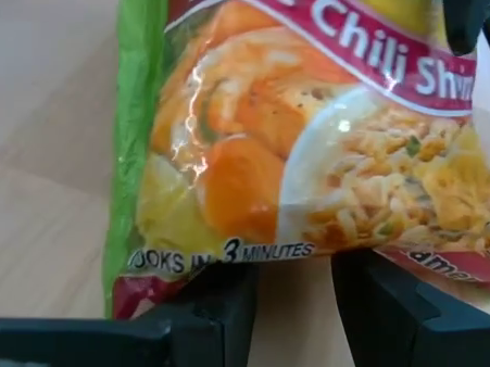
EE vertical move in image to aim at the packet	up
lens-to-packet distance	7 cm
